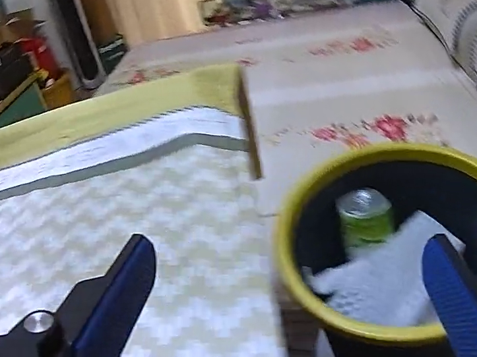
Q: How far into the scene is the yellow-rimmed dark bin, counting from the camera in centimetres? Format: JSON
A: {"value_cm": 36.3}
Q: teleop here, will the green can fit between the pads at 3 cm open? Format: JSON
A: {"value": false}
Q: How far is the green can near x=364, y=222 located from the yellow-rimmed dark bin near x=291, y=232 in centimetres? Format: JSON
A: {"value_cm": 7.9}
